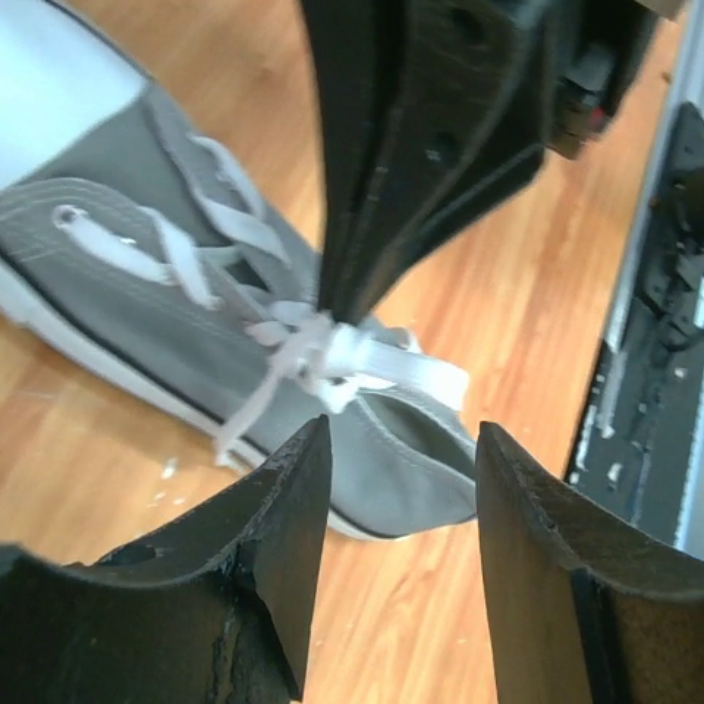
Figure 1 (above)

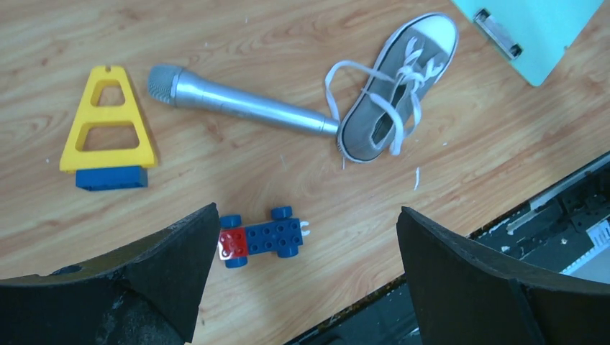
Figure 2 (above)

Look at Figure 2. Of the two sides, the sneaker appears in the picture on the right.
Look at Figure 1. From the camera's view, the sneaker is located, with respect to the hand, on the left.
